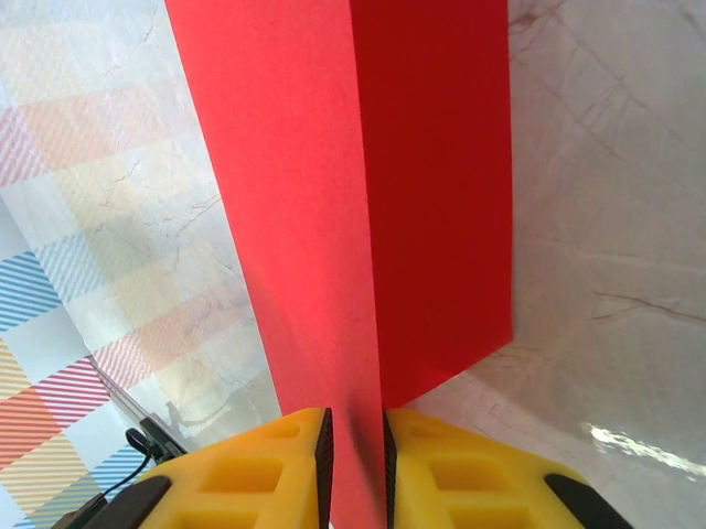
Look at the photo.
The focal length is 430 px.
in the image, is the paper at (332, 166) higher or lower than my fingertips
Higher.

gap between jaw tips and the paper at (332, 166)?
2.3 inches.

